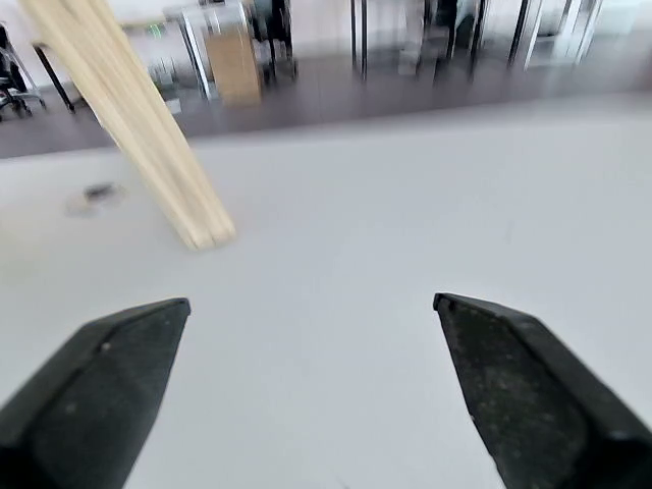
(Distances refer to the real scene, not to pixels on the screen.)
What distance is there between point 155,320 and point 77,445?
0.03 metres

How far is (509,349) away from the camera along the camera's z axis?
0.07m

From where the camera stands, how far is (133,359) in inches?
2.82

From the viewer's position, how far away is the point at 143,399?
7.4 centimetres

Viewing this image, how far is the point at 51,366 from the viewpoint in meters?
0.06

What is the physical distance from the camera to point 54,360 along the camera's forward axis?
61 millimetres

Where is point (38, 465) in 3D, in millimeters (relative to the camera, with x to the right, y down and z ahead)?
(-43, 29, 45)

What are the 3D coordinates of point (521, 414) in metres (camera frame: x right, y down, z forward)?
(0.040, 0.029, 0.062)

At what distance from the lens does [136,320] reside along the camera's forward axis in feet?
0.24

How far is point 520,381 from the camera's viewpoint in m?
0.06

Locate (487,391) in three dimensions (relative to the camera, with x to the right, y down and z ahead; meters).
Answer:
(0.039, 0.028, 0.073)

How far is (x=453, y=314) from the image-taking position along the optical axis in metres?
0.09

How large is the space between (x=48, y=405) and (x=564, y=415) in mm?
86

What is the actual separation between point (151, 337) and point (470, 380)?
83 millimetres

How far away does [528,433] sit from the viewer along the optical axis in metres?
0.06

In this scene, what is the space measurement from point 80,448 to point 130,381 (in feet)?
0.06
